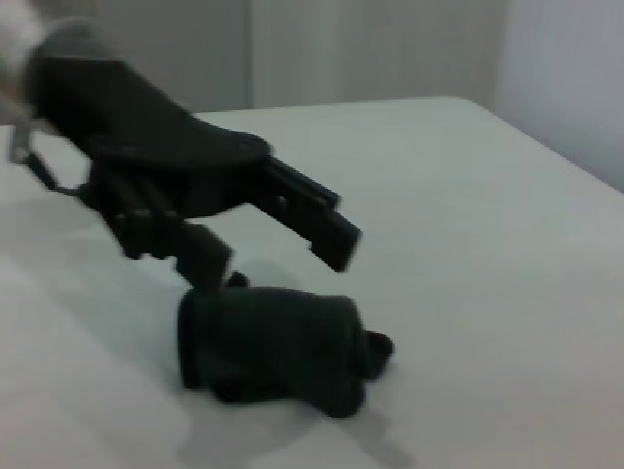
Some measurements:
What's the z-distance of the spot at (372, 76) from the camera? Tell me briefly.
Roughly 48.1 inches from the viewpoint.

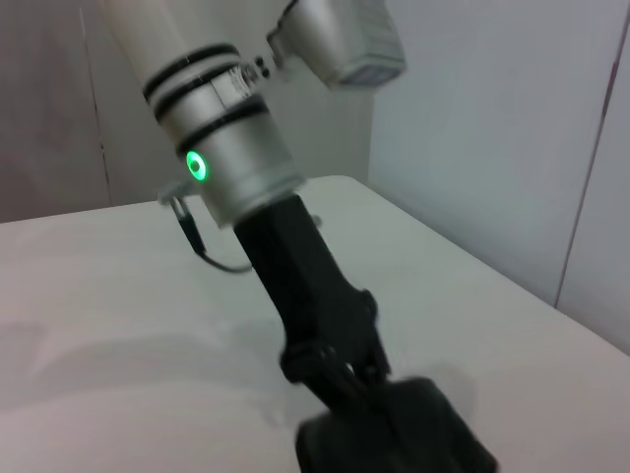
What's the z-distance of the spot at (480, 198) from the camera? Tell me briefly.
Roughly 27.2 inches from the viewpoint.

